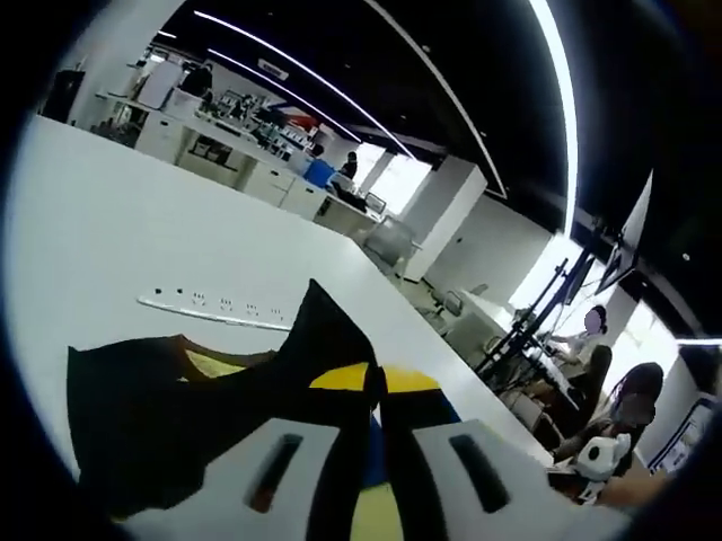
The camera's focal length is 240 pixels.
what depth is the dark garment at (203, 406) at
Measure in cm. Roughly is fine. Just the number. 14
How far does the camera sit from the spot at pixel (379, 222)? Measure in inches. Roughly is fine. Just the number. 116
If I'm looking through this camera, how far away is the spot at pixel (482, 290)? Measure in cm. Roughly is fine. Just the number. 301
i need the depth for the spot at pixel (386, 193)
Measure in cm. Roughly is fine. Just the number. 586
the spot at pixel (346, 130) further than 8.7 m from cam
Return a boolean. False
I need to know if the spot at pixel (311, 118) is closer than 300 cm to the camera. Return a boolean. False
